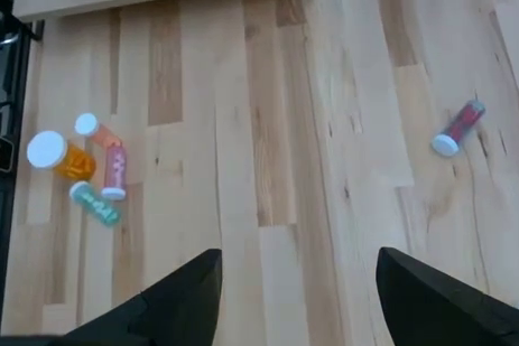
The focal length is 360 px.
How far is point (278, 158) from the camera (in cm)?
42.6
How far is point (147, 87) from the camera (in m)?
0.478
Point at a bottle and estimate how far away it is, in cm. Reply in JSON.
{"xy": [54, 155], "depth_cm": 39.4}
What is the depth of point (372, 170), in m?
0.405
